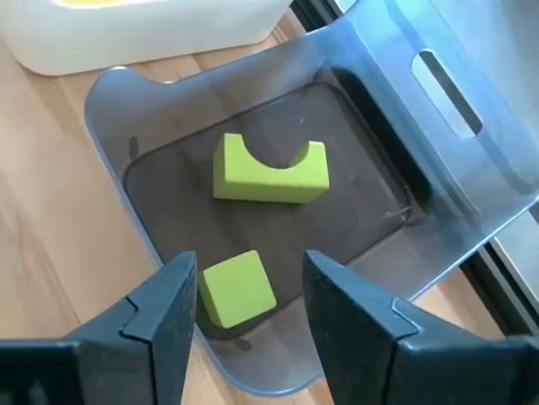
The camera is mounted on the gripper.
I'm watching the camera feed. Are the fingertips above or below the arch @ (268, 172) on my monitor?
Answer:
Below.
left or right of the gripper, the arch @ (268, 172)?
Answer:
Right.
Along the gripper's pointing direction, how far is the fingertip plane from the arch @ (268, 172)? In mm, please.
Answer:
~99 millimetres.
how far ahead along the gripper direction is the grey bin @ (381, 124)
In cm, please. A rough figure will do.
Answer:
~16 centimetres.
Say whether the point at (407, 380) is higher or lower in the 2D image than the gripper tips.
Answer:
Lower.
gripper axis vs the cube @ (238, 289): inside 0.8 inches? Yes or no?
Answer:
No.
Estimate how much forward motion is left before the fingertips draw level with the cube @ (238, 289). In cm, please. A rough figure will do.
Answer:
~6 centimetres.
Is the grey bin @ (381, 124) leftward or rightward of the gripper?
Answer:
Right.
